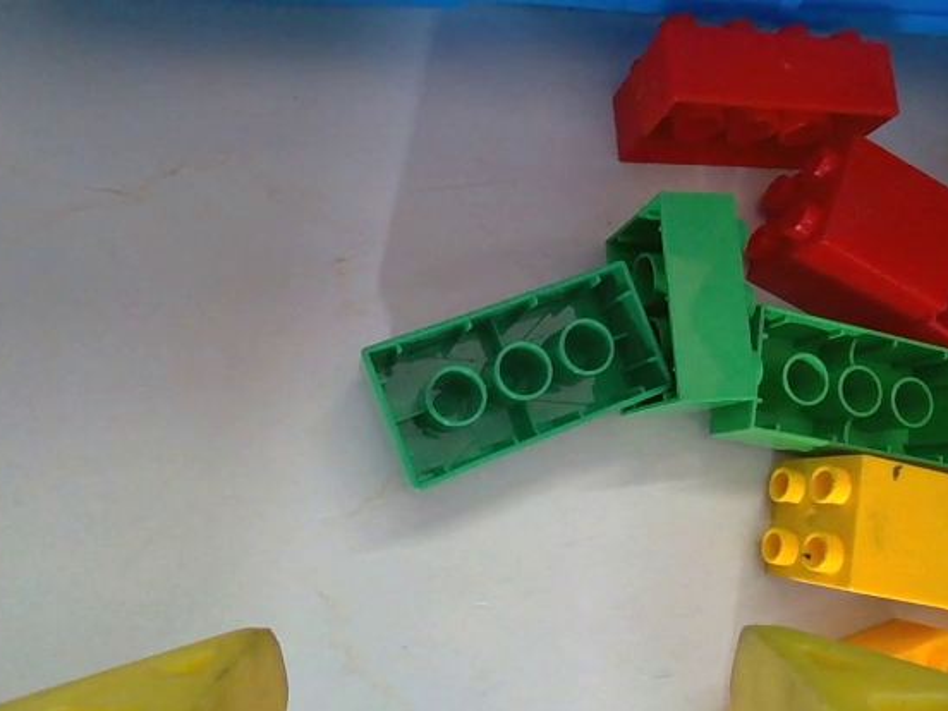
Operator: Distance from the jaw tips to the red bricks at <754, 88> along the approach axis? Reply in plain English.
Robot: Estimated 108 mm.
Operator: What is the depth gap between the gripper fingertips and the upside-down green brick at <514, 368>, along the approach direction only? Reply in plain English.
Robot: Approximately 72 mm.
Operator: Give the lateral move that would center the gripper on the red bricks at <754, 88>. Reply in plain English.
Robot: Approximately 59 mm right.
Operator: How should I move — left/right, up/down — so the gripper aims at the upside-down green brick at <514, 368>? Reply in plain English.
Robot: Move 2 mm right and 15 mm up.
Operator: How far to go forward till I'm level with the yellow brick at <883, 534>? Reply in plain English.
Robot: Still 58 mm.
